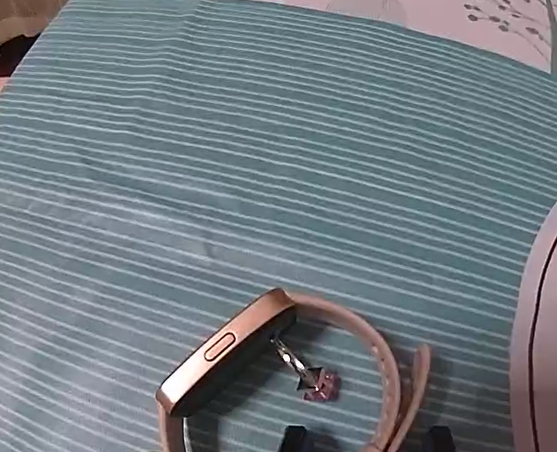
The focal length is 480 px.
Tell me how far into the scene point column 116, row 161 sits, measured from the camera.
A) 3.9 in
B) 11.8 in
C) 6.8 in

C) 6.8 in

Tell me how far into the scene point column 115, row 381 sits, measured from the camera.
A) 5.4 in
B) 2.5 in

A) 5.4 in

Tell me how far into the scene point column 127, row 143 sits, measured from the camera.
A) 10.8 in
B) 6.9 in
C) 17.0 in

B) 6.9 in

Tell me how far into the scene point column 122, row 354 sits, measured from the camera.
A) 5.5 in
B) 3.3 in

A) 5.5 in

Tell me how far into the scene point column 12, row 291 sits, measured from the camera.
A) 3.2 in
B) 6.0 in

B) 6.0 in

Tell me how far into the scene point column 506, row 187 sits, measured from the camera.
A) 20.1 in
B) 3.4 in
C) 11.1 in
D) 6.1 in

D) 6.1 in

